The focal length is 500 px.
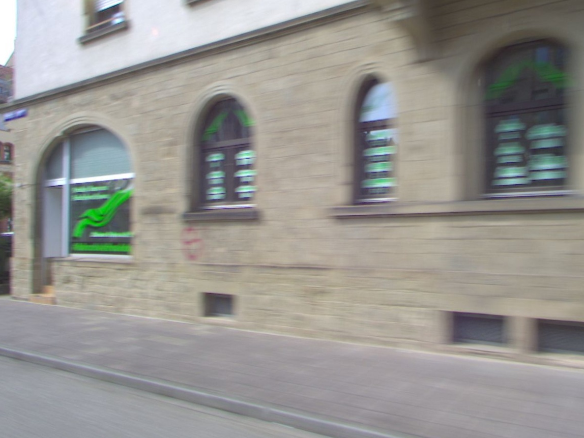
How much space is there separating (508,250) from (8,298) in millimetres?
11671

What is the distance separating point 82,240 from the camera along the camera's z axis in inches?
469

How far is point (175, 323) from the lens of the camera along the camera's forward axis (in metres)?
8.79

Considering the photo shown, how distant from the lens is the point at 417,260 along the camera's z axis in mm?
6321

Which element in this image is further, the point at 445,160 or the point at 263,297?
the point at 263,297

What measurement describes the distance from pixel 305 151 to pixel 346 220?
4.01 feet

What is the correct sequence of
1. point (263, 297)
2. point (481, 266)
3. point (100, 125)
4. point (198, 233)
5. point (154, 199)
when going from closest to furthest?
point (481, 266), point (263, 297), point (198, 233), point (154, 199), point (100, 125)

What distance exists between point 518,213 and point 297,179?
3.26 meters

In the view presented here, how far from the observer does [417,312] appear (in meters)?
6.26

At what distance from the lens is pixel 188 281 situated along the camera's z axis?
29.1 ft

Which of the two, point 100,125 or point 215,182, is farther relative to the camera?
point 100,125

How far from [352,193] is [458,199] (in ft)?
5.19

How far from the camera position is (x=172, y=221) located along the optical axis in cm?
924

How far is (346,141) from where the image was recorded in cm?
705

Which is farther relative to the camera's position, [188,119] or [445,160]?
[188,119]

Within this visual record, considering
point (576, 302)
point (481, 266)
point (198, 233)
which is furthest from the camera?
point (198, 233)

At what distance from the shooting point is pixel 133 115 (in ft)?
32.9

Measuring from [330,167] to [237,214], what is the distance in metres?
1.85

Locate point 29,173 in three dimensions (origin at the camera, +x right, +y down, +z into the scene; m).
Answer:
(-6.06, -1.00, 12.31)

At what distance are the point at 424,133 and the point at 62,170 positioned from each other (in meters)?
8.90

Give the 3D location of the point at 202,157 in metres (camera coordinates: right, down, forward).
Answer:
(-1.57, -1.05, 9.15)

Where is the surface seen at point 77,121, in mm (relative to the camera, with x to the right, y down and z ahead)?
(-4506, -1976, 11153)

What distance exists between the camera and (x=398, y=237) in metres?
6.49
